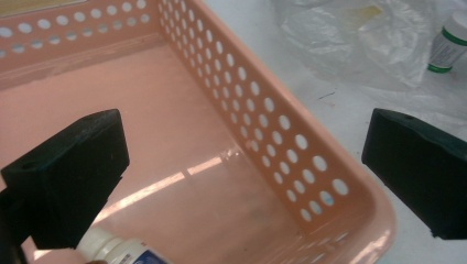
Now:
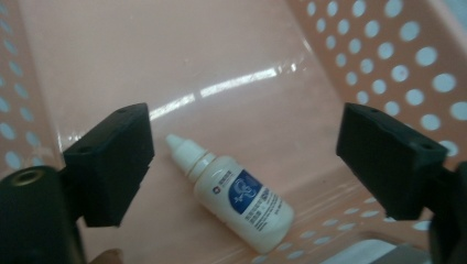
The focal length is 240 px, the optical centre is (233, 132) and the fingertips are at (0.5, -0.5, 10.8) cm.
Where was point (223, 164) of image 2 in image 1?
[124, 248]
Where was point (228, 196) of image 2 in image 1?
out of view
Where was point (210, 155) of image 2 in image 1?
[117, 240]
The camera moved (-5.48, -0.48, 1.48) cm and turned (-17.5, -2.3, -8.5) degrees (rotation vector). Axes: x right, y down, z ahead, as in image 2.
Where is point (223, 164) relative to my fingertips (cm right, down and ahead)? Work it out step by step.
Match in image 1: (124, 248)
Lens distortion: small
Without the rotation = (124, 248) rotated by (17.5, 2.3, 8.5) degrees = (134, 152)
Parallax in x = 134 - 223 = -89 px
Pixels from centre = 134 - 233 = -99 px
Depth = (focal length * move right - pixels from centre * move ahead) / parallax = (240 * (-5.48) - (-99) * 1.48) / (-89) = (-1315.2 - (-146.52)) / (-89) = -1168.68 / (-89) = 13.1 cm
Right of the camera = (x - centre x) * depth / focal length = (223 - 233) * 13.1 / 240 = -0.5 cm
Down from the camera = (y - centre y) * depth / focal length = (164 - 132) * 13.1 / 240 = 1.7 cm
From the fingertips = (right, down, depth) - fingertips = (-0.5, 1.7, 13.1) - (0.5, -0.5, 10.8) = (-1.0, 2.2, 2.3) cm
Would the fingertips close on that exact spot? no
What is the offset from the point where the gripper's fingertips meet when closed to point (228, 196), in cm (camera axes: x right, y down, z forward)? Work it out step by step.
Match in image 1: out of view, so can't triangulate
Estimated depth ~ 12.4 cm
Right of the camera = (x - centre x) * depth / focal length = (228 - 233) * 12.4 / 240 = -0.3 cm
Down from the camera = (y - centre y) * depth / focal length = (196 - 132) * 12.4 / 240 = 3.3 cm
From the fingertips = (right, down, depth) - fingertips = (-0.3, 3.3, 12.4) - (0.5, -0.5, 10.8) = (-0.8, 3.8, 1.6) cm
Would the fingertips close on that exact spot? no
